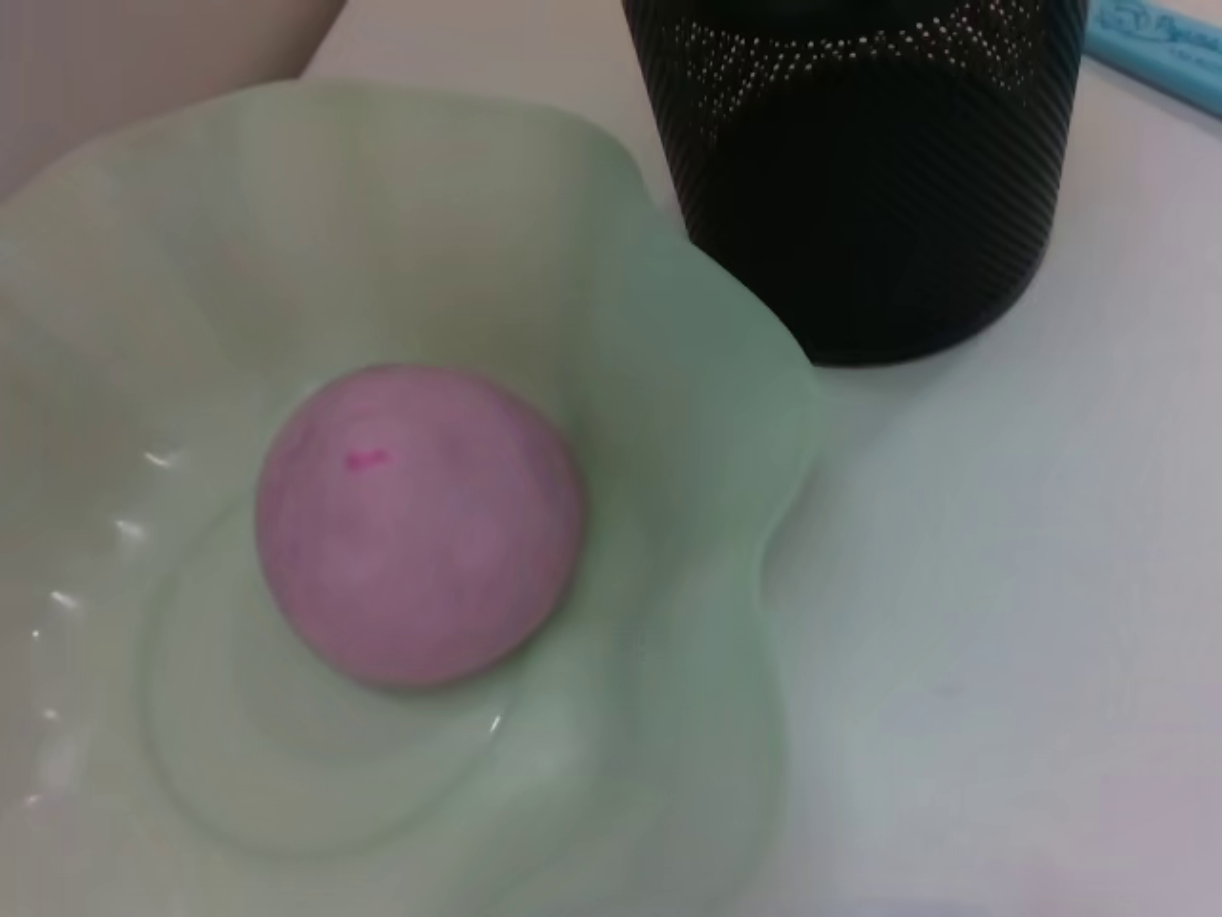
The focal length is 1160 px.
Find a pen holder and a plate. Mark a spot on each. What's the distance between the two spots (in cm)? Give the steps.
Pen holder: at (860, 191), depth ≈ 20.7 cm
Plate: at (669, 383), depth ≈ 21.9 cm
Offset across the image ≈ 4.7 cm
Depth offset = 21.9 - 20.7 = 1.2 cm
Total distance = √(offset across the image² + depth offset²) = √(4.7² + 1.2²) = 4.9 cm
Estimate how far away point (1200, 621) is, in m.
0.21
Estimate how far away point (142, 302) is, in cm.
26.5
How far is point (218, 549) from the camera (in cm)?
27.1
